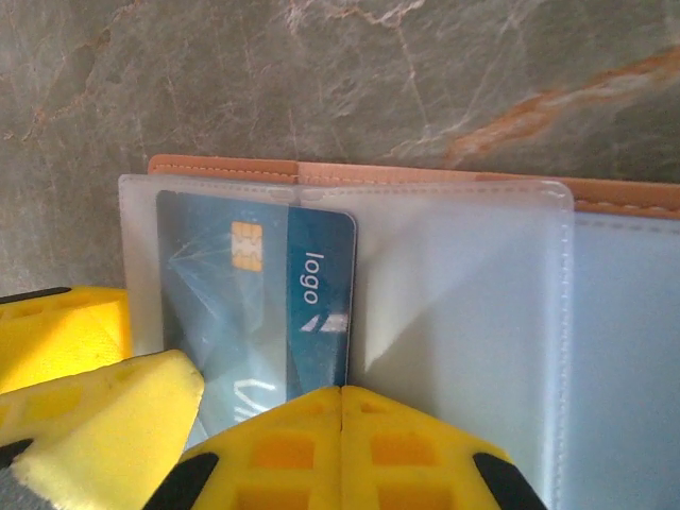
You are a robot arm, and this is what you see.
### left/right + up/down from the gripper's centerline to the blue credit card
0.6 centimeters left and 2.3 centimeters up, roughly.

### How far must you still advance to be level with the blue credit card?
That'd be 0.6 centimeters.

